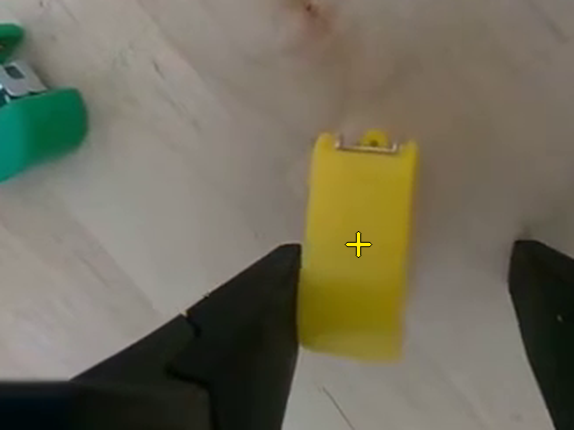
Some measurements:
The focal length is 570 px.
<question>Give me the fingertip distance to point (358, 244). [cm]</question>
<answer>2.2</answer>
